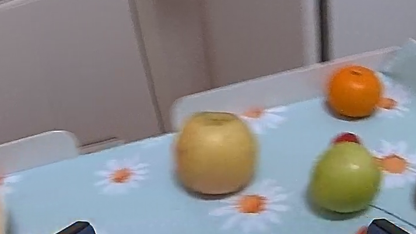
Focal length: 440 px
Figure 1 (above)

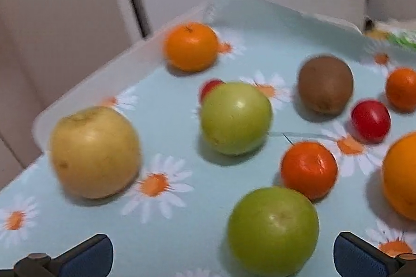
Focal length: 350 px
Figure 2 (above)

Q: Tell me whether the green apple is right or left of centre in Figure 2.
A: Right
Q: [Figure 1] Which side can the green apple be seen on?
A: Right
